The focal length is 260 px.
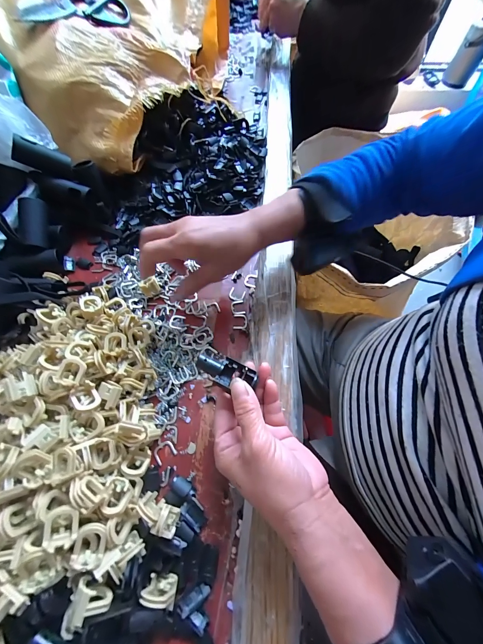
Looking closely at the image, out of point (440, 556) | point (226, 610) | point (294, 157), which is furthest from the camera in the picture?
point (294, 157)

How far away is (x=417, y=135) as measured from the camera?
244mm

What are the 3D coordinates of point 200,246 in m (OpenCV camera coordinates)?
(-0.037, -0.069, 0.237)

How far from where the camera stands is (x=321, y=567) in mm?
152

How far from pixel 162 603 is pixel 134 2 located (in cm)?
81.1

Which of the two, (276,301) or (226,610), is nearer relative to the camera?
(226,610)

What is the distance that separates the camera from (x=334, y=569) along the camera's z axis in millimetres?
151

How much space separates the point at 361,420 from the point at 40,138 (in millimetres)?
533

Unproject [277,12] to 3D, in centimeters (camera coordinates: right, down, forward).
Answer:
(7.2, -61.8, 52.2)

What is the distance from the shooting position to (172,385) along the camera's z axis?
0.277 metres

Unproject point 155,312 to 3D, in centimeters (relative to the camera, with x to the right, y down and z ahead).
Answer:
(-10.6, -1.2, 32.0)

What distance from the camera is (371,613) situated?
0.143 meters

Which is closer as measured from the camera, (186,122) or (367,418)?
(367,418)

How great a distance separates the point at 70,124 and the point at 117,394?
398 millimetres

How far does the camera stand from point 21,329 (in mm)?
290

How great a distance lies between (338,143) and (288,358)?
0.503m

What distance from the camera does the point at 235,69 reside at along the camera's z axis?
23.70 inches

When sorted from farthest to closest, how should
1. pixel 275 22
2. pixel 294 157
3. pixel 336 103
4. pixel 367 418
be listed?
pixel 336 103 → pixel 275 22 → pixel 294 157 → pixel 367 418

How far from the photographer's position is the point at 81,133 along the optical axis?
1.266 feet

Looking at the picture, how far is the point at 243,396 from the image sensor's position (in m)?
0.197

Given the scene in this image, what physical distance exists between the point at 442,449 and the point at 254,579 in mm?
173

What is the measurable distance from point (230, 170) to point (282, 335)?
0.287 meters
